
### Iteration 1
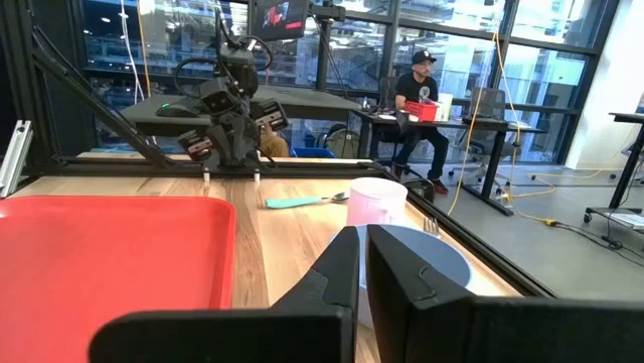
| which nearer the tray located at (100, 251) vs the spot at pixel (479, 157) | The tray located at (100, 251) |

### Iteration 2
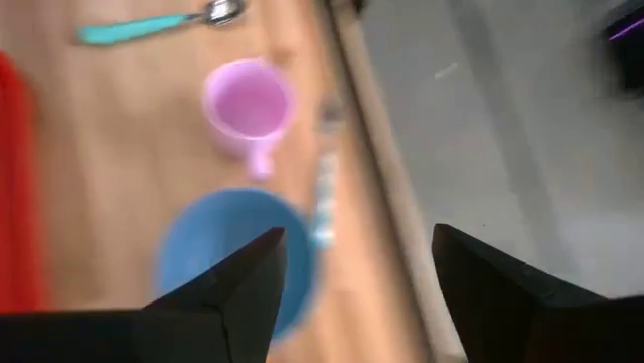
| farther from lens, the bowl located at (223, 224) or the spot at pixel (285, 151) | The spot at pixel (285, 151) |
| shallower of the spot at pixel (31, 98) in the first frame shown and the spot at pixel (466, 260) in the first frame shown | The spot at pixel (466, 260) in the first frame shown |
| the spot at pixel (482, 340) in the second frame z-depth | 7.6 cm |
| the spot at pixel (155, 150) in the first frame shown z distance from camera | 71.0 cm |
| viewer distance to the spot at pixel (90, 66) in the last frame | 36.5 cm |
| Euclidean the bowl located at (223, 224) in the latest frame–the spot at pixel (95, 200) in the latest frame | 13.9 cm |
